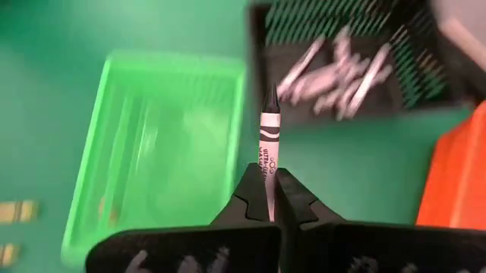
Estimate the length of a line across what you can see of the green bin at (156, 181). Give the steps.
Actual size ≈ 11.6 cm
Edge pixels: (84, 154), (235, 172)
Size in pixels = √((235 − 84)² + (172 − 154)²) = 152 px
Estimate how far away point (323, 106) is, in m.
0.229
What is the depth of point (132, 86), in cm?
21.6
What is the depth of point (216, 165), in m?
0.229
